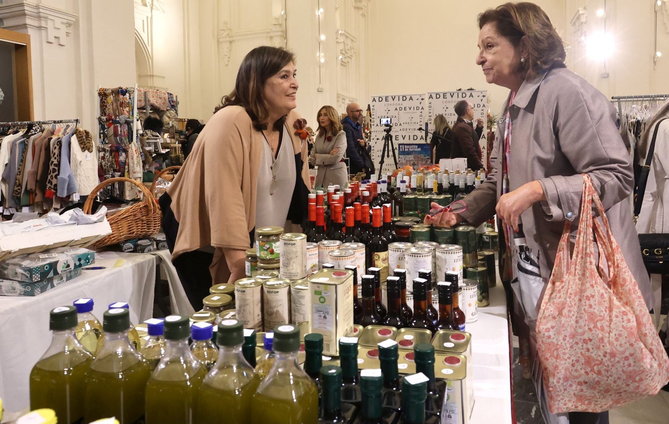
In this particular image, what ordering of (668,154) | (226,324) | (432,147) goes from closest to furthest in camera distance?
(226,324), (668,154), (432,147)

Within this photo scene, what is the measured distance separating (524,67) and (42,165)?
15.7 feet

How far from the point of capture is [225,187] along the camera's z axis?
7.19ft

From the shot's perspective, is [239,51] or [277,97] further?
[239,51]

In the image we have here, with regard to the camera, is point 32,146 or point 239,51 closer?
point 32,146

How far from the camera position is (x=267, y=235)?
1691 mm

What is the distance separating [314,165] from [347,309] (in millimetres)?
5441

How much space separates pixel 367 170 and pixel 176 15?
8.67m

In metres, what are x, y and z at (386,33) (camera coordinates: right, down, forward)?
(1.79, -6.06, 17.19)

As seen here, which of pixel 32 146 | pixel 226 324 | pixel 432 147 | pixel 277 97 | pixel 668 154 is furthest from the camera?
pixel 432 147

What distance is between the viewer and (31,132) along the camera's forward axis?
205 inches

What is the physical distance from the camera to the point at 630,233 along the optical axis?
1.80m

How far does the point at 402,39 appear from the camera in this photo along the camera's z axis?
17.0 metres

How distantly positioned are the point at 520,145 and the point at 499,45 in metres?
0.39

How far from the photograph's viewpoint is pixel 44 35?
18.9ft

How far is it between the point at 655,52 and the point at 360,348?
8.33 m

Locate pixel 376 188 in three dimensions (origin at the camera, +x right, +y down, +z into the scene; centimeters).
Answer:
(22, -12, 265)

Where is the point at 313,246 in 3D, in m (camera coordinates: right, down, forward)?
(-0.07, 0.11, 1.66)

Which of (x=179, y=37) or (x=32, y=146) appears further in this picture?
(x=179, y=37)

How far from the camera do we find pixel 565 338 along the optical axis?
1.53m

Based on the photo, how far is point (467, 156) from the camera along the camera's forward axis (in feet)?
19.9

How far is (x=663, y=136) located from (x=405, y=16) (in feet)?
50.0

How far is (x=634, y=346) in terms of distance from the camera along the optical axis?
1489 mm
